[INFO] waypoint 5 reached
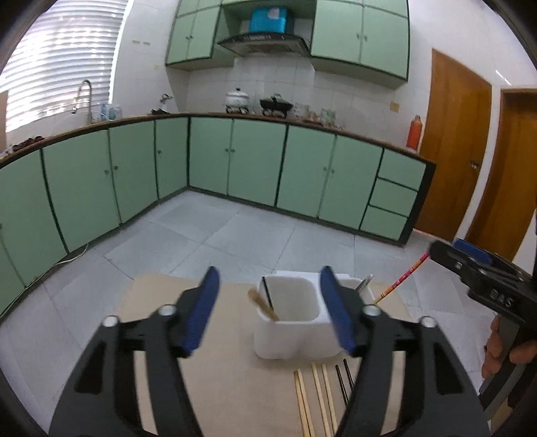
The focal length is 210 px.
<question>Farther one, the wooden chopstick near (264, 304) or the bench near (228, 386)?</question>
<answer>the bench</answer>
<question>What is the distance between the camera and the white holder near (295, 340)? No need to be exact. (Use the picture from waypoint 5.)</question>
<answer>roughly 0.2 metres</answer>
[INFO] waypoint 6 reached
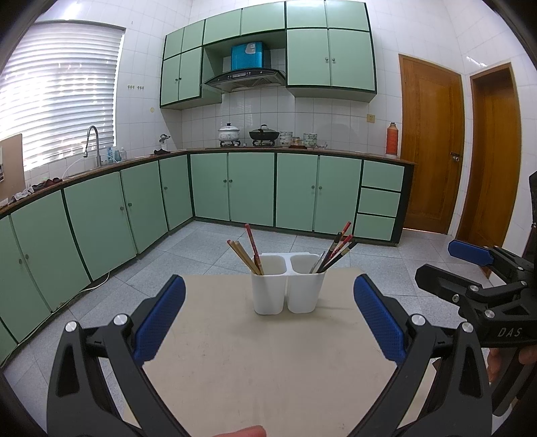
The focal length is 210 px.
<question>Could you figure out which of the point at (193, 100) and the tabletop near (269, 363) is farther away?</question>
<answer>the point at (193, 100)</answer>
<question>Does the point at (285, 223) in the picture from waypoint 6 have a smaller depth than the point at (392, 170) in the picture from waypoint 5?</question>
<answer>no</answer>
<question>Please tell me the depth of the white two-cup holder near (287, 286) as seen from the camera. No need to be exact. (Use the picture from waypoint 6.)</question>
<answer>roughly 0.4 metres</answer>
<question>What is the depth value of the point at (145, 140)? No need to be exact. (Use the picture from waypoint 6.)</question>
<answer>roughly 1.9 metres</answer>
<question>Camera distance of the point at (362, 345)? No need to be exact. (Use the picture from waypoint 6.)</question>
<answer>roughly 0.3 metres</answer>
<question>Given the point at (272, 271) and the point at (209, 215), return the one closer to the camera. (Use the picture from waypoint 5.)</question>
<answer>the point at (272, 271)</answer>
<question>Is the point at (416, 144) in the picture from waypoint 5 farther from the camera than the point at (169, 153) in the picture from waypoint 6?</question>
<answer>no</answer>
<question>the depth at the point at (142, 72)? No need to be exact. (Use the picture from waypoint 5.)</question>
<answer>roughly 1.4 metres</answer>
